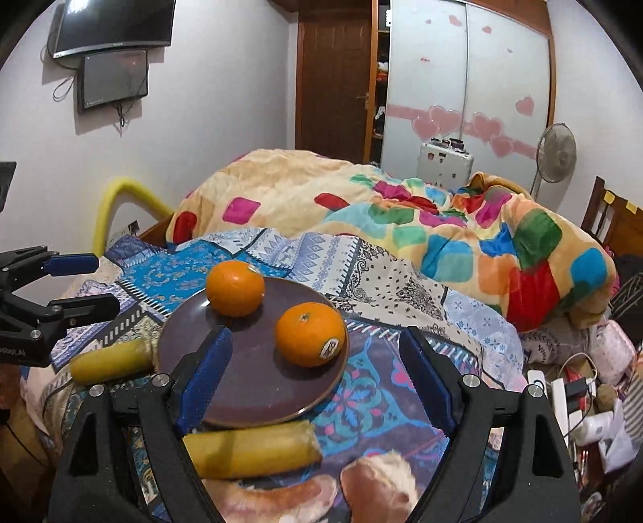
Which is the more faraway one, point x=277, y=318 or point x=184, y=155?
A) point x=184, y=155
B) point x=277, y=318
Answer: A)
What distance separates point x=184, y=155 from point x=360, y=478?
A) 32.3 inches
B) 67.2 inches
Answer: B)
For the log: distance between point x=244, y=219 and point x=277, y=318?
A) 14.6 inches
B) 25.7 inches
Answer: A)
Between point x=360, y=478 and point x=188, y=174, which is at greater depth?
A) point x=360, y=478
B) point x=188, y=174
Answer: B)
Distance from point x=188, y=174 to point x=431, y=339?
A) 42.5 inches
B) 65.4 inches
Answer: B)
